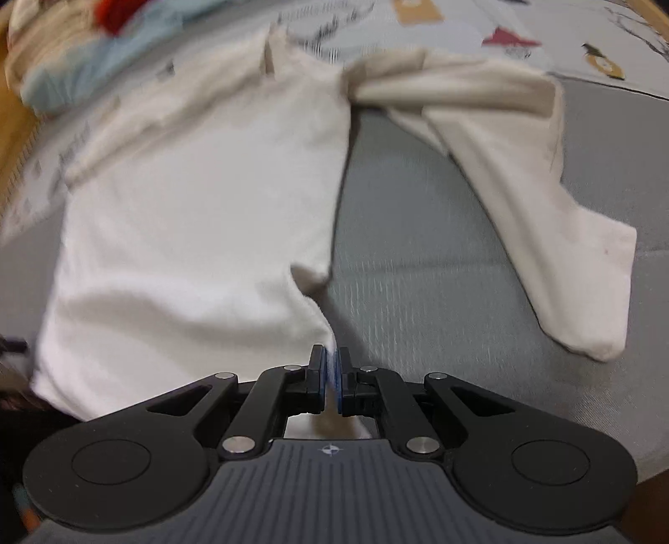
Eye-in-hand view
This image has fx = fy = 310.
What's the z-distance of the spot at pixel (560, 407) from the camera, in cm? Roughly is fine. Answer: approximately 15 cm
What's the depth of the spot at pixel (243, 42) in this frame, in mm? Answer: approximately 303 mm
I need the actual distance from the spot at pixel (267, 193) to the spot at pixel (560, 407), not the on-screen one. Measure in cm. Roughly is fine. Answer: approximately 28 cm
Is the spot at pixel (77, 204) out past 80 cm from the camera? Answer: no
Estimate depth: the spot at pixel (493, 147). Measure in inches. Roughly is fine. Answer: approximately 7 in
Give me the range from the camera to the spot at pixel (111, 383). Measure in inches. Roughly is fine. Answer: approximately 10 in
